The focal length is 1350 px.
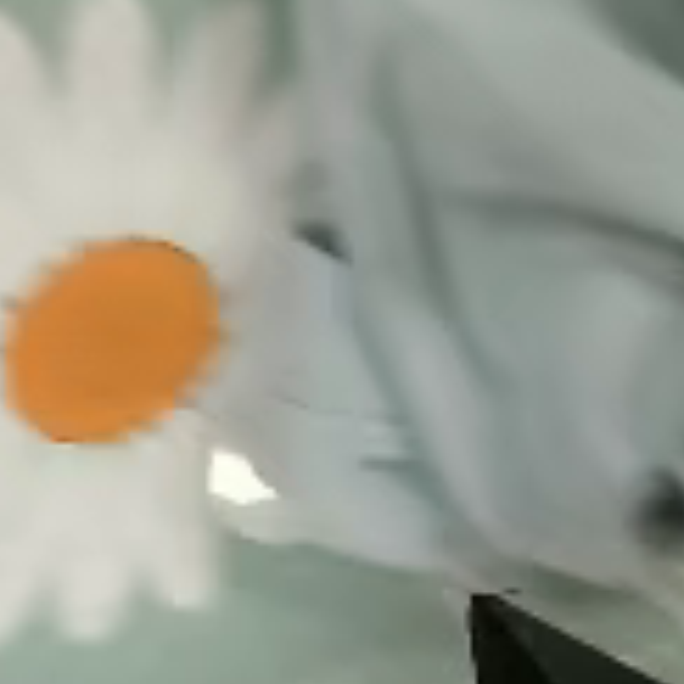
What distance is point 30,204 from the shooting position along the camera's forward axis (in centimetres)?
20.9

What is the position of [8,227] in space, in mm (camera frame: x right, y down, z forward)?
(-52, -18, 208)

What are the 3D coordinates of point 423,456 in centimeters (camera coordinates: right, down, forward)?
(1.6, 2.3, 27.1)

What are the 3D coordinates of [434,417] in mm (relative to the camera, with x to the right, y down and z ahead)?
(18, 15, 268)

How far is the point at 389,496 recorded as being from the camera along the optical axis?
0.270 metres

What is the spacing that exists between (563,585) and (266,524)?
8.3cm

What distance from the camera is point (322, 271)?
241mm

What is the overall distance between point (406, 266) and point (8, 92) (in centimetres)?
8.2

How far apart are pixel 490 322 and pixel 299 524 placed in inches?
2.12

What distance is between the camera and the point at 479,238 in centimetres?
25.6

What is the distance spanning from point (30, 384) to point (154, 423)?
0.082 feet

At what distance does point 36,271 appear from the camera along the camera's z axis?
0.213m

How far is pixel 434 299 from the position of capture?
0.256 meters

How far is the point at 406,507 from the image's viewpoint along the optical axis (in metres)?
0.274

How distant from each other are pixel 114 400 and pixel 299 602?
0.216ft

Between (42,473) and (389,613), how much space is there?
91 mm

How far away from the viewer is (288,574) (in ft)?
0.868

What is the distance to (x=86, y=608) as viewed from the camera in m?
0.242

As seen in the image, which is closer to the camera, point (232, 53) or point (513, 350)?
point (232, 53)

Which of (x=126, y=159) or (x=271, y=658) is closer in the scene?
(x=126, y=159)
